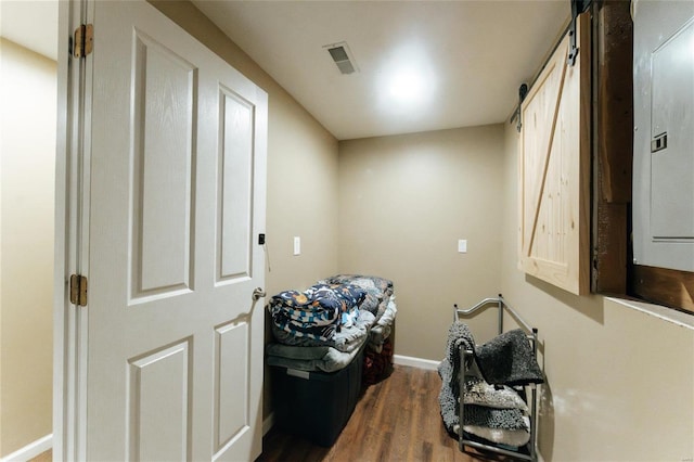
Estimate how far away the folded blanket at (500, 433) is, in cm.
163.4
